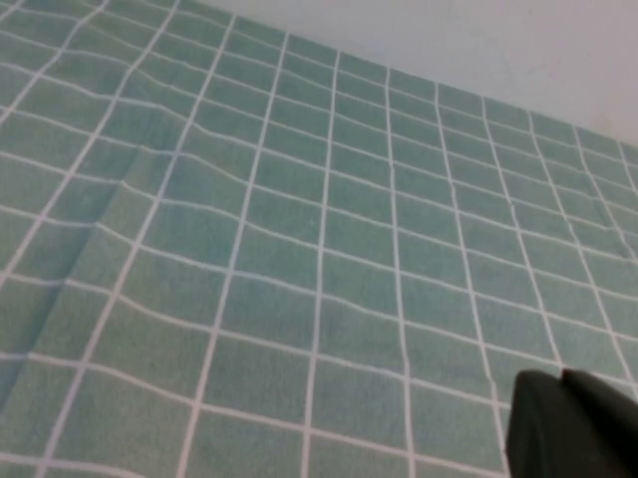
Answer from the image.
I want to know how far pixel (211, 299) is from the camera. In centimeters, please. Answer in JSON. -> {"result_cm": 29.6}
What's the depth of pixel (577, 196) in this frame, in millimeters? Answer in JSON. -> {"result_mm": 488}
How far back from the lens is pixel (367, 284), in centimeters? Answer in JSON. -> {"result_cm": 34.0}
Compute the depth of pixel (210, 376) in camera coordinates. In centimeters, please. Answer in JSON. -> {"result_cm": 26.7}
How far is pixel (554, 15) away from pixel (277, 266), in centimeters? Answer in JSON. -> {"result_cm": 34.9}
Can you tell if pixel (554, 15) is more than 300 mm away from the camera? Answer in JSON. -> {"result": true}
